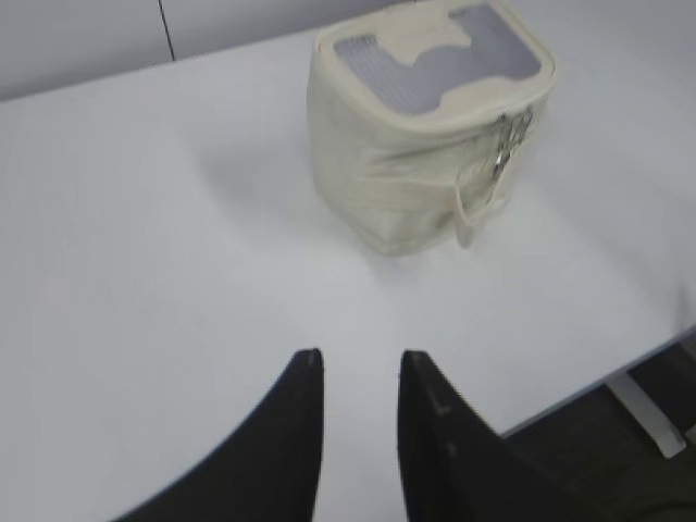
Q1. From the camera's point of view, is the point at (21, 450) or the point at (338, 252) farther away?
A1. the point at (338, 252)

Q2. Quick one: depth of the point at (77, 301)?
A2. approx. 44.0 cm

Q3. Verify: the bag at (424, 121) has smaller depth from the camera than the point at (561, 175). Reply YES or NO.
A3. YES

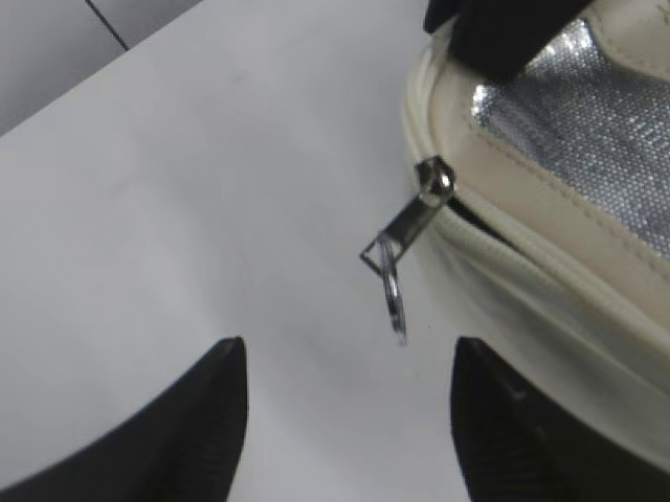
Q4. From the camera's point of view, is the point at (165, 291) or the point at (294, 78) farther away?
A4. the point at (294, 78)

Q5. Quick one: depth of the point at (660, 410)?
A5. approx. 12.6 cm

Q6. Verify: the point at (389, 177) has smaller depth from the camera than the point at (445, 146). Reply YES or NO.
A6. NO

